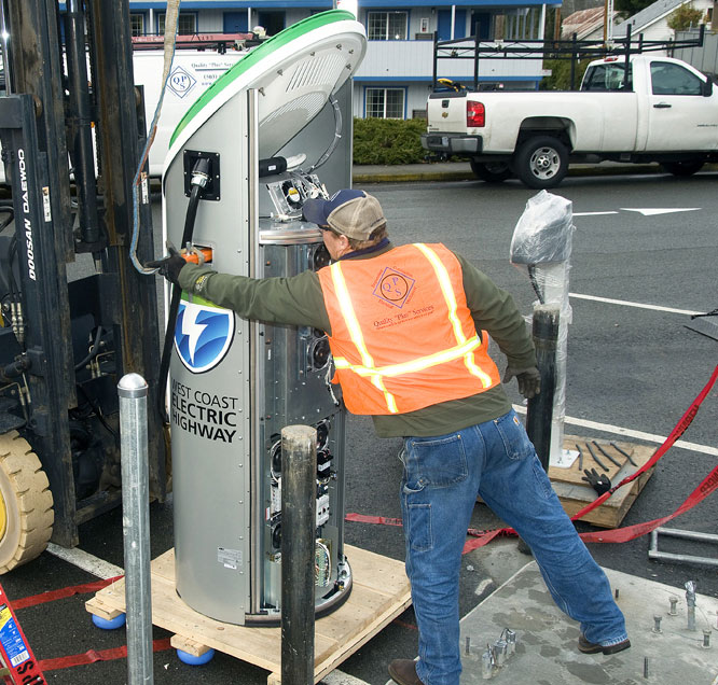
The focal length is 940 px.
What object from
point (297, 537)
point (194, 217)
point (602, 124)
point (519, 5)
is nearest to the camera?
point (297, 537)

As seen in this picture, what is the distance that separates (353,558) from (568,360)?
387cm

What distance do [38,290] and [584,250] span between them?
8.56 m

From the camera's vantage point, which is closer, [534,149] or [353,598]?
[353,598]

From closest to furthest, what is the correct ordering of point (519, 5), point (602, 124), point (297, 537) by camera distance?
point (297, 537)
point (602, 124)
point (519, 5)

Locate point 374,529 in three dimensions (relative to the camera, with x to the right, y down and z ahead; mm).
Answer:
(83, 990, 4988)

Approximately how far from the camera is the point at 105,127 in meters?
4.48

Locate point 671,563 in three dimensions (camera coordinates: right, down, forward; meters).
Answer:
(1.54, 1.09, 4.65)

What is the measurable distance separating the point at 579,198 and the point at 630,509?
11.2 metres

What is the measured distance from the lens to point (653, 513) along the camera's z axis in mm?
5152

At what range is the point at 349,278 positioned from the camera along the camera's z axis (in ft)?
10.8

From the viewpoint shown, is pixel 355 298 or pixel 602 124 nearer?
pixel 355 298

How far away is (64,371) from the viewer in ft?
14.2

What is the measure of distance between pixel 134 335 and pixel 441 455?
2082 mm

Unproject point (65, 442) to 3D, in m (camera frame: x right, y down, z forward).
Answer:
(-1.37, 0.47, 4.40)

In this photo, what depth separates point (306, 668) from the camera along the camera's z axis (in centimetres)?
314

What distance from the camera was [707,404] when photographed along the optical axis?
22.0 ft

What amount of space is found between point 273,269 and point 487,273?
693 centimetres

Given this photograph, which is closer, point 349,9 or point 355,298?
point 355,298

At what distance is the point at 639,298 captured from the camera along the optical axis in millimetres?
9461

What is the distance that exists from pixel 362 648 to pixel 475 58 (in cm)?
1402

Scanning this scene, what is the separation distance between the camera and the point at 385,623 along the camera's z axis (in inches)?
156

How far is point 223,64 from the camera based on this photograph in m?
15.4
